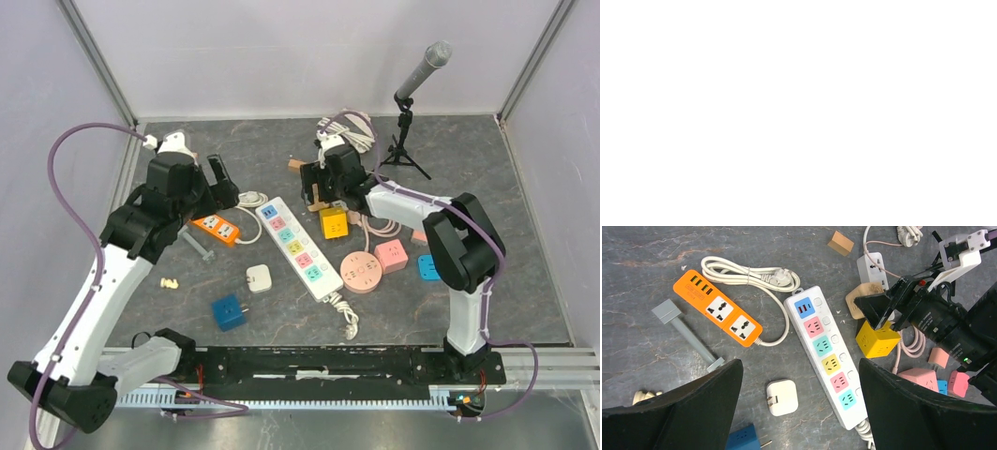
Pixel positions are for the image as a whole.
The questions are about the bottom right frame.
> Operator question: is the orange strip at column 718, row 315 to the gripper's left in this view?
yes
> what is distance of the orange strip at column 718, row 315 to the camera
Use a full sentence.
The orange strip at column 718, row 315 appears at a camera distance of 34.3 centimeters.
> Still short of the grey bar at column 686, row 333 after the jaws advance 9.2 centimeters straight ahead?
yes
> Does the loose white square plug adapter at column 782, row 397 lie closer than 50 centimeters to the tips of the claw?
yes
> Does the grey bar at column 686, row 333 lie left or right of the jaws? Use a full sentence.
The side of the gripper that the grey bar at column 686, row 333 is on is the left.
